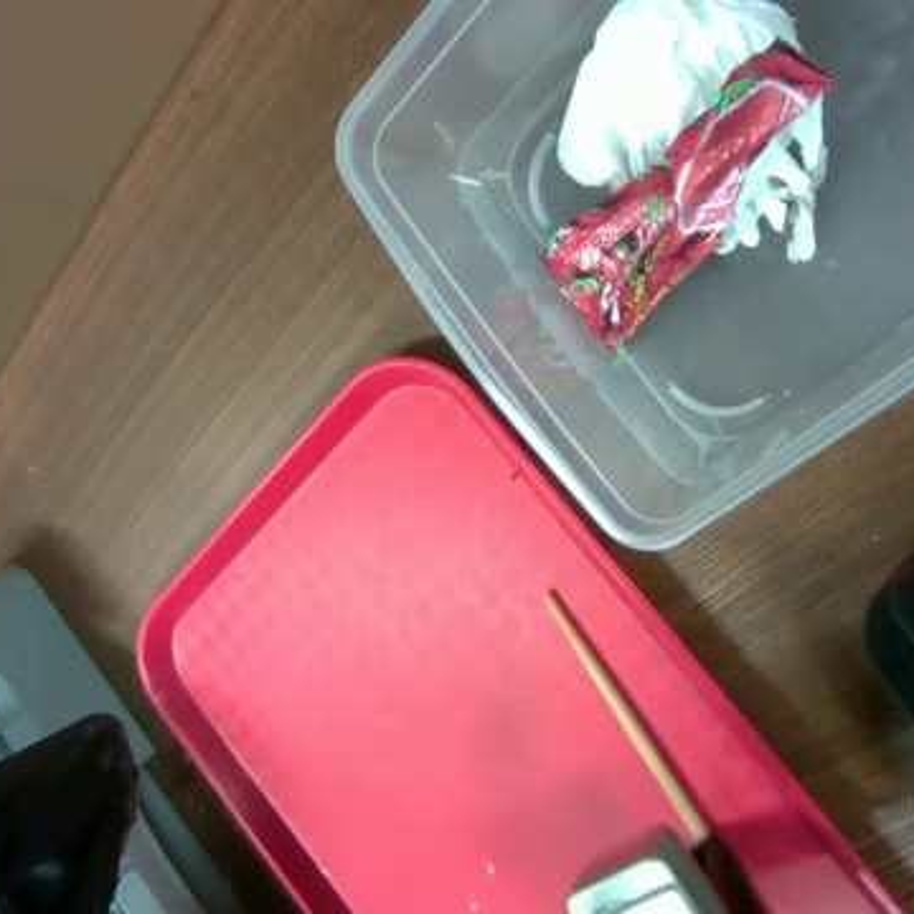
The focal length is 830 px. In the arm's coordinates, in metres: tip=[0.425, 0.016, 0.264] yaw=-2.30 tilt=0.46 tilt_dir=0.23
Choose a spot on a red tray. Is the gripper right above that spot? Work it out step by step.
Red tray: at (369, 684)
Going straight down, the gripper lands at: (747, 478)
Error right in the picture ≈ -0.208 m
Error up in the picture ≈ -0.150 m
Picture right, in the arm's axes = (cos(yaw), sin(yaw)) = (cos(-2.30), sin(-2.30)) = (-0.666, -0.746)
Picture up, in the arm's axes = (-sin(yaw), cos(yaw)) = (0.746, -0.666)
Move = error right × picture right + error up × picture up = -0.208 × (-0.666, -0.746) + (-0.150) × (0.746, -0.666) = (0.027, 0.255) m
Goal = tip + move = (0.425, 0.016) + (0.027, 0.255) = (0.452, 0.271) m
Length of the move = √(0.027² + 0.255²) = 0.256 m
Lined up (within 0.02 m)? 0.256 ≥ 0.02, so no
